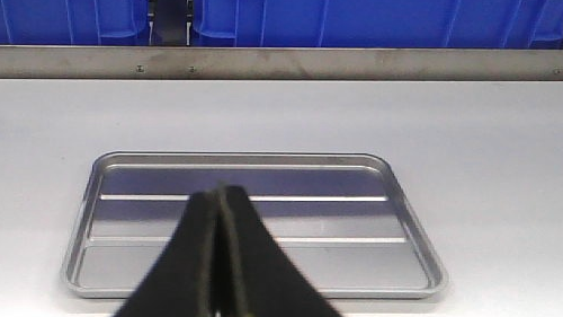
Q1. Relative to my gripper, is the silver-grey tray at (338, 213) on the left or the right?
A1. right

Q2. What's the camera's distance to the silver-grey tray? Report lengths in millimetres.
A2. 404 millimetres

